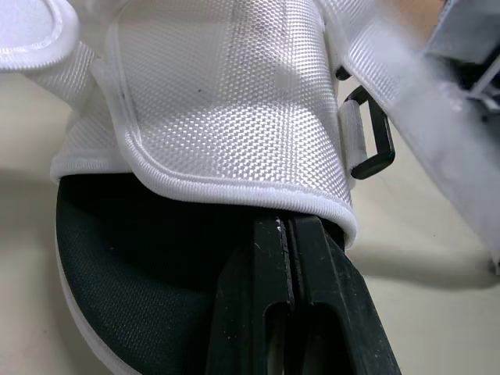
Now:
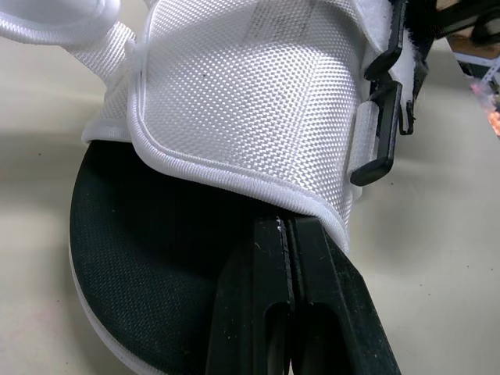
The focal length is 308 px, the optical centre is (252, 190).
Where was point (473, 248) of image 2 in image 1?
[446, 234]
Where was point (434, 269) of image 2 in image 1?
[419, 257]
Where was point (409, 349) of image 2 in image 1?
[413, 333]
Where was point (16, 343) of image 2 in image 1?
out of view
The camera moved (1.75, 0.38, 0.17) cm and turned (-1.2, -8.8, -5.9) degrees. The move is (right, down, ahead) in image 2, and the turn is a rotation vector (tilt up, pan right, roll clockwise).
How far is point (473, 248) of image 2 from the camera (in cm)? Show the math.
In image 1: (446, 234)
Lens distortion: small
With the camera's turn undone = (446, 234) rotated by (1.2, 8.8, 5.9) degrees = (513, 257)
Shift in x = 513 − 473 = 40 px
Pixels from centre = 513 − 252 = 261 px
Depth = (focal length × move right − pixels from centre × move ahead) / shift = (308 × 1.75 − 261 × 0.17) / 40 = (539 − 44.37) / 40 = 494.63 / 40 = 12.4 cm
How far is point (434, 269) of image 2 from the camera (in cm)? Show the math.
In image 1: (419, 257)
Lens distortion: small
With the camera's turn undone = (419, 257) rotated by (1.2, 8.8, 5.9) degrees = (477, 278)
Shift in x = 477 − 434 = 43 px
Pixels from centre = 477 − 252 = 225 px
Depth = (focal length × move right − pixels from centre × move ahead) / shift = (308 × 1.75 − 225 × 0.17) / 43 = (539 − 38.25) / 43 = 500.75 / 43 = 11.6 cm
